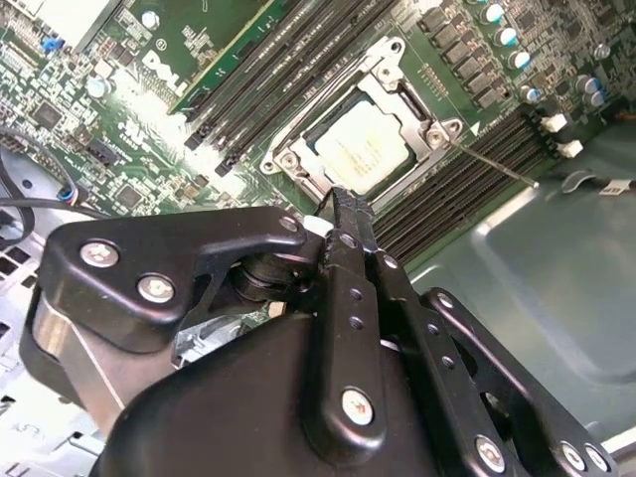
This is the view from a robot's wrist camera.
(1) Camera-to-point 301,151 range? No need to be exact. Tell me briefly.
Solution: Maybe 0.22 metres.
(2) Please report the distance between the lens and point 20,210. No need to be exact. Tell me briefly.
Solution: Close to 0.22 metres.
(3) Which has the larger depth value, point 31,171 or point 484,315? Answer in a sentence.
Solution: That's point 31,171.
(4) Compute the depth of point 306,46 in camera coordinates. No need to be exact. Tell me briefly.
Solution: Close to 0.20 metres.
